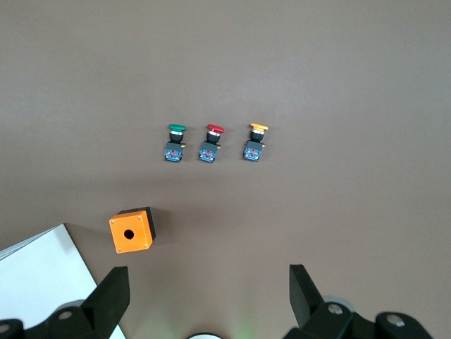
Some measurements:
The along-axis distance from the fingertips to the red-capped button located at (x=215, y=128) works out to 42.7 cm.
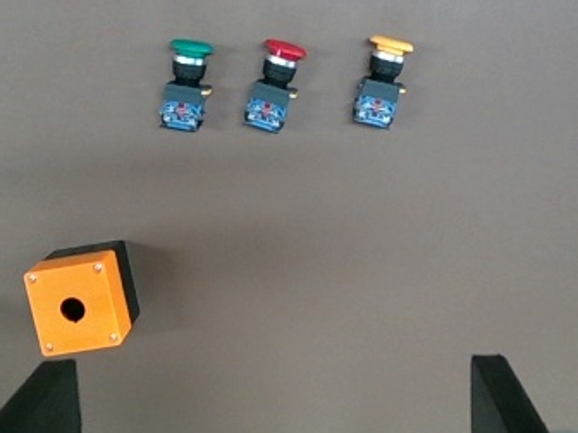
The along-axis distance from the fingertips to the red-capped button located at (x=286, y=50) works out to 42.3 cm.
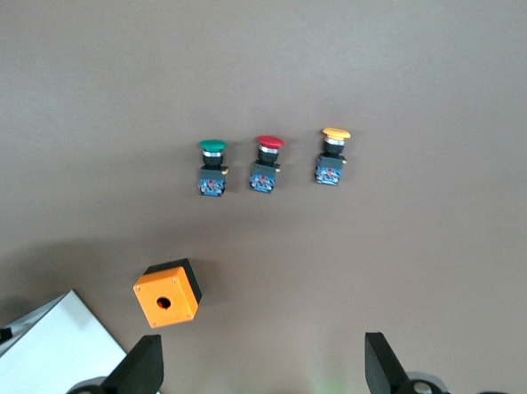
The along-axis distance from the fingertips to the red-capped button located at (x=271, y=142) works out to 33.0 cm.
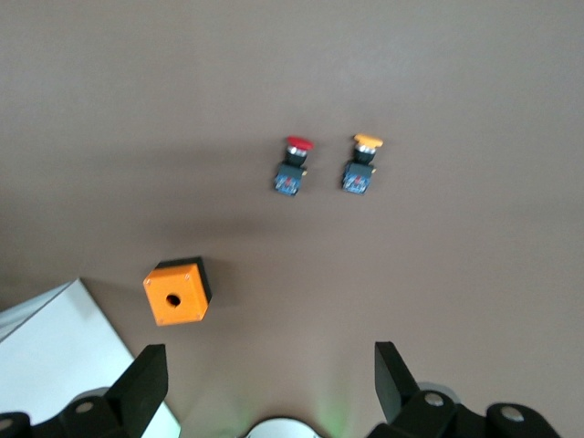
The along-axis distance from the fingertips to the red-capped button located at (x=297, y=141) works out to 33.1 cm.
